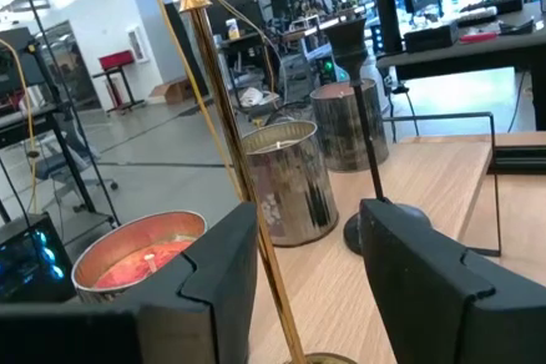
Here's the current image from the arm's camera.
### How deep is the gold stem at 237,150 relative to the fingertips, in the gripper's pointing direction? Answer in cm. Answer in JSON.
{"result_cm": 4.6}

### Left of the end effector or right of it, where's the gold stem at 237,150? Answer in JSON.
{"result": "left"}

